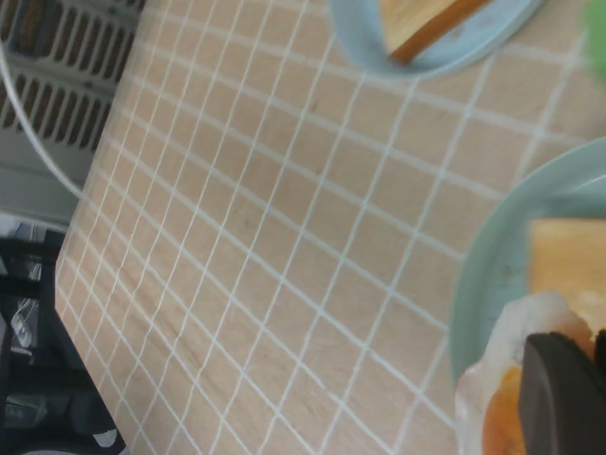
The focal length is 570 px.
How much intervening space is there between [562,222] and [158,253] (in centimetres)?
41.6

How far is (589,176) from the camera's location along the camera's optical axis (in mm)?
260

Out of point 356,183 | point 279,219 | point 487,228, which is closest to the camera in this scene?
point 487,228

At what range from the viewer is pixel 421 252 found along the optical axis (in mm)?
336

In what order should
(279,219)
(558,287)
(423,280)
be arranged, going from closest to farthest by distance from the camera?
(558,287) → (423,280) → (279,219)

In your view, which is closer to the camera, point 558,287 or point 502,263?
point 558,287

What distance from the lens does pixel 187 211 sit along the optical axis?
21.67 inches

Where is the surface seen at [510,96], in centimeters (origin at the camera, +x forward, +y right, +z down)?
(31.1, 11.5, -7.3)

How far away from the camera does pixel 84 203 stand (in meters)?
0.74

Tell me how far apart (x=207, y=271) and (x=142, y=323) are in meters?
0.11

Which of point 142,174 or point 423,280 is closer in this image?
point 423,280

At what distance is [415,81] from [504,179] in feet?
0.33

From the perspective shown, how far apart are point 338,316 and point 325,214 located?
7.5 cm

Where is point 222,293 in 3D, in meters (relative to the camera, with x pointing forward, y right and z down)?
(0.482, -0.066, 0.055)

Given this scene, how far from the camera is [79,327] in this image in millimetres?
686

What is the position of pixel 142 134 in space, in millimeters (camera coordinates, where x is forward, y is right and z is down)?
(657, -176, -103)

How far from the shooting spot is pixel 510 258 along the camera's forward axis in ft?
0.94

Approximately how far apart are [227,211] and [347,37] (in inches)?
7.18

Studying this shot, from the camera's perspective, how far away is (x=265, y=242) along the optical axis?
0.45 metres

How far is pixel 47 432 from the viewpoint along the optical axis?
1.36 metres

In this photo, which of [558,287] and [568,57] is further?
[568,57]

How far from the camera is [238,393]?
44.0cm

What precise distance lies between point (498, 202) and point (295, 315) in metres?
0.17
